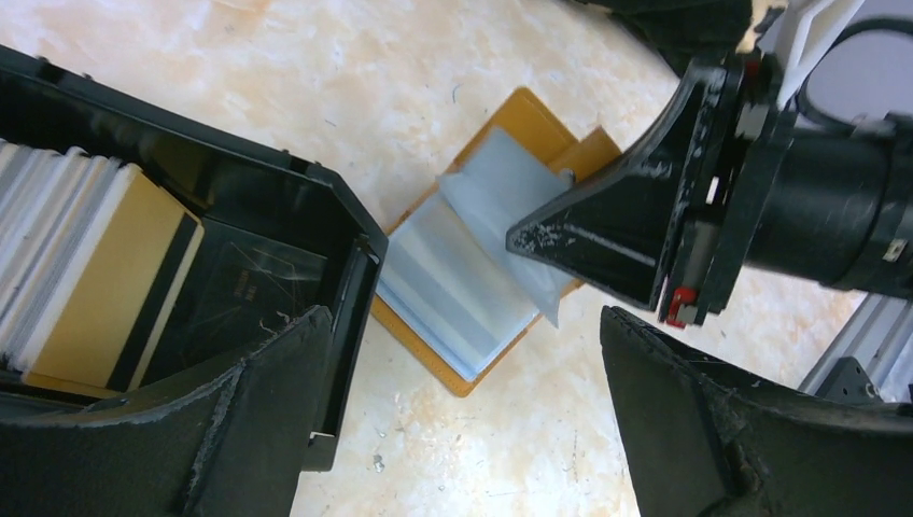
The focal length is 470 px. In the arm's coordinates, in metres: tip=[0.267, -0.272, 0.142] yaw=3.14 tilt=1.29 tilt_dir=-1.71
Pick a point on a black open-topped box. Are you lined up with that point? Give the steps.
Black open-topped box: at (293, 248)
Going straight down, the gripper lands at: (365, 374)
Error right in the picture: about -0.048 m
Error up in the picture: about 0.065 m
Picture right, in the arm's axes = (cos(yaw), sin(yaw)) = (cos(3.14), sin(3.14)) = (-1.000, 0.002)
Picture up, in the arm's axes = (-sin(yaw), cos(yaw)) = (-0.002, -1.000)
Move = error right * picture right + error up * picture up = -0.048 * (-1.000, 0.002) + 0.065 * (-0.002, -1.000) = (0.048, -0.065) m
Goal = tip + move = (0.267, -0.272) + (0.048, -0.065) = (0.315, -0.337) m
Length of the move = sqrt(0.048^2 + (-0.065)^2) = 0.081 m
Lined up (within 0.02 m)? 0.081 >= 0.02, so no
